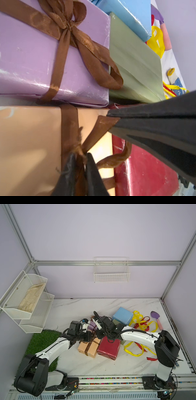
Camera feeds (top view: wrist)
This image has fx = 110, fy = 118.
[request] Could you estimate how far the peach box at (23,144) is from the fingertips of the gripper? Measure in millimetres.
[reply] Around 52 millimetres to the peach box at (23,144).
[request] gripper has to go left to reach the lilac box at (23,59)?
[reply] Yep.
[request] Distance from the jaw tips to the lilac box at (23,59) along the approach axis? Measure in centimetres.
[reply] That'd be 3.4 centimetres.
